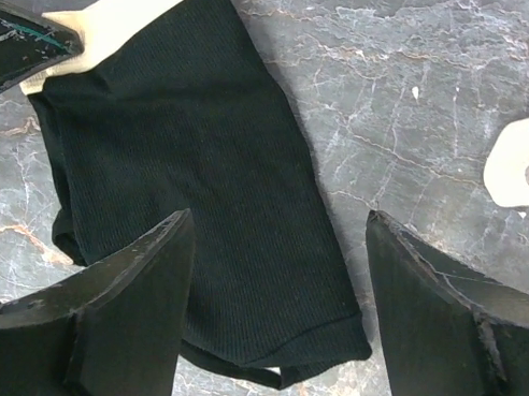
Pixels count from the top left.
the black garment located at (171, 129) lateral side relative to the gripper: left
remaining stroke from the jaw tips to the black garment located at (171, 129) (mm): 96
